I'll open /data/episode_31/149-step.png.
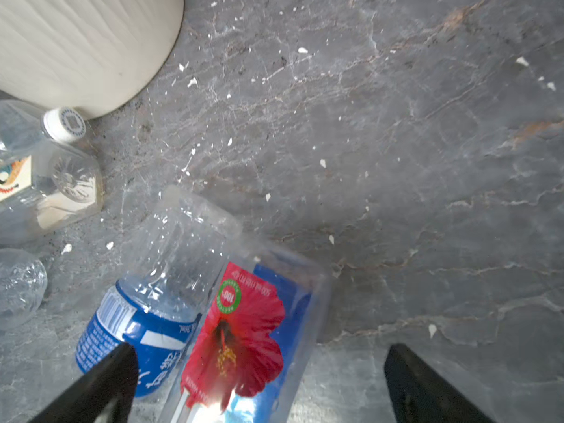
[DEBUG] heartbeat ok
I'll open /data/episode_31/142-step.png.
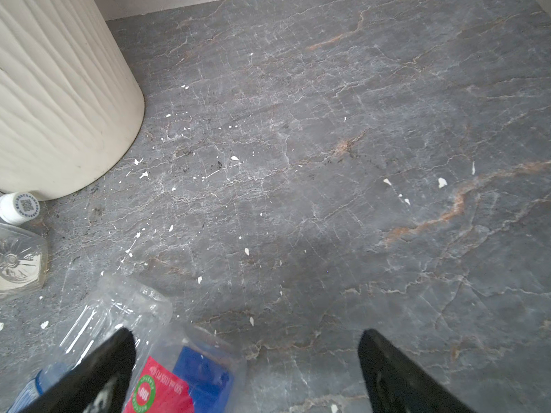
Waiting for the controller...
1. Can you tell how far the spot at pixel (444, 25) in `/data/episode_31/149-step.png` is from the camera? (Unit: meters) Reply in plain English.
Looks like 0.216 m.
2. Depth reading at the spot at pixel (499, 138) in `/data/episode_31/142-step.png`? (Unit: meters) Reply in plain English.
Close to 0.258 m.
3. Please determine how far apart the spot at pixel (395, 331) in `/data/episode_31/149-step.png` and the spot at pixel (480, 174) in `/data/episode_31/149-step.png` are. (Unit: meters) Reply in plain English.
About 0.114 m.
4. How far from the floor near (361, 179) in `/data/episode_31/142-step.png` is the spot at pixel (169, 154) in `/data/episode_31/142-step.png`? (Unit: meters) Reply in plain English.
Best guess: 0.220 m.
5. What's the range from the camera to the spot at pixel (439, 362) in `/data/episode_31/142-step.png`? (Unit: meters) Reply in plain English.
0.182 m or so.
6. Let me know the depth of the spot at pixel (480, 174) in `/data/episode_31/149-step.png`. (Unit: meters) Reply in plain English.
It's roughly 0.188 m from the lens.
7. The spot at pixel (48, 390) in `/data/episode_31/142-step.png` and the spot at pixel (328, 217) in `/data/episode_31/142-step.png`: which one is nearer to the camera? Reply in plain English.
It looks like the spot at pixel (48, 390) in `/data/episode_31/142-step.png` is nearer.
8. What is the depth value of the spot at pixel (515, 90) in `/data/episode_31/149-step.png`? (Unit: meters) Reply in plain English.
It's 0.195 m away.
